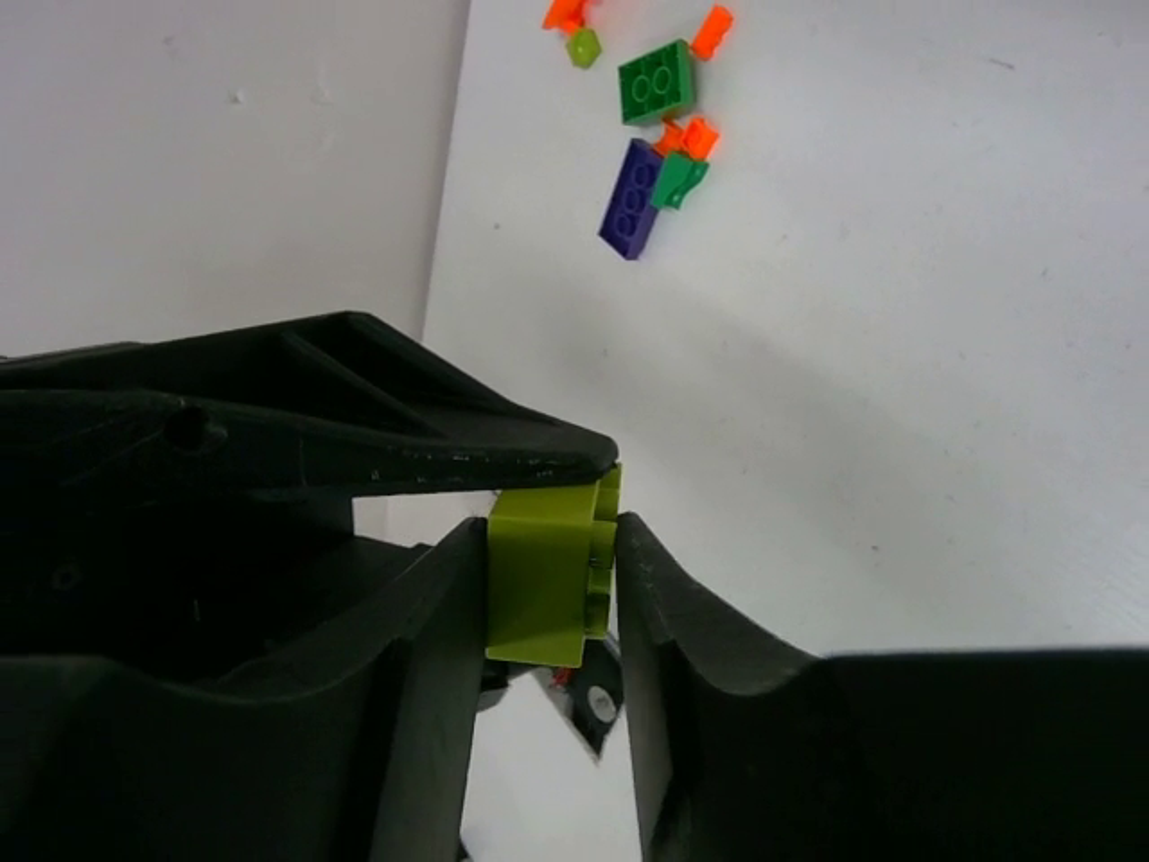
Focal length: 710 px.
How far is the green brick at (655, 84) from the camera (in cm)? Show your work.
Actual size: about 3.5 cm
Edge pixels: (648, 55), (663, 116)
Size in the image = sqrt((663 - 648)^2 + (116 - 55)^2) = 63 px
Depth = focal length * actual size / size in the image = 710 * 3.5 / 63 = 39.4 cm
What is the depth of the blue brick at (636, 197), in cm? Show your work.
Actual size: about 6.4 cm
Edge pixels: (618, 252), (652, 150)
Size in the image = sqrt((652 - 618)^2 + (252 - 150)^2) = 108 px
Depth = focal length * actual size / size in the image = 710 * 6.4 / 108 = 42.1 cm
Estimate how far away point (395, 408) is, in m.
0.152
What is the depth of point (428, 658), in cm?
8.5
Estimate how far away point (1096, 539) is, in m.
0.272
